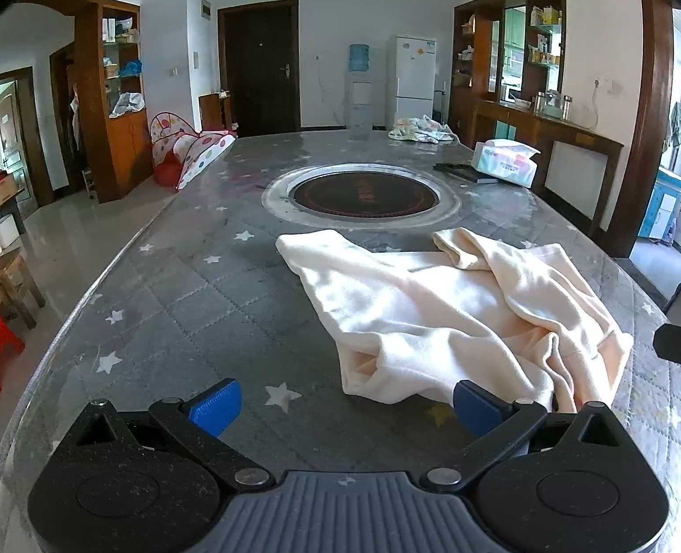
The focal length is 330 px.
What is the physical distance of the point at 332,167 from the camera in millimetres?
638

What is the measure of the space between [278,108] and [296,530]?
15.458 ft

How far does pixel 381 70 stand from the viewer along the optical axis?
3.625 meters

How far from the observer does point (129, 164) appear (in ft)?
9.116

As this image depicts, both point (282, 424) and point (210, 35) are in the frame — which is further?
point (210, 35)

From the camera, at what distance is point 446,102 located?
378.0cm

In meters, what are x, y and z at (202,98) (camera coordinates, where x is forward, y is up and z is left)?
(3.220, 2.125, 1.625)

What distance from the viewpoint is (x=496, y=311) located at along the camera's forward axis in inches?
10.35

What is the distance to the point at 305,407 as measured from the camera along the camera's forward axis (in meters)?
0.196

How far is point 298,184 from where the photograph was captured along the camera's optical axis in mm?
551

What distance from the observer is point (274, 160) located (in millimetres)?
698

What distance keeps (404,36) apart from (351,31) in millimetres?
729

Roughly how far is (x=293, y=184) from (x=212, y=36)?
4.257 metres

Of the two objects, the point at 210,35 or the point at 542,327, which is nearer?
the point at 542,327

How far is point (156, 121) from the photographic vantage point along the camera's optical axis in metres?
3.007

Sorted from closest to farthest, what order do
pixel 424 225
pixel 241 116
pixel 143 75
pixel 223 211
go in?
pixel 424 225 < pixel 223 211 < pixel 143 75 < pixel 241 116

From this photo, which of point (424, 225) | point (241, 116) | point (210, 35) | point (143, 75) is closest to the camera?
point (424, 225)

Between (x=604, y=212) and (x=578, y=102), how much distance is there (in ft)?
2.816

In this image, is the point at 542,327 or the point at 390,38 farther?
the point at 390,38

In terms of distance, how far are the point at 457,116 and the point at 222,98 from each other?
2.957m

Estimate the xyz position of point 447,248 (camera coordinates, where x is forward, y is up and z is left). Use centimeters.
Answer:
(34.4, 3.2, -11.6)

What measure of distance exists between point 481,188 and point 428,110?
12.101 ft

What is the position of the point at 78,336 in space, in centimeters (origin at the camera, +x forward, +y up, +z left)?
(24.4, -5.3, 25.9)
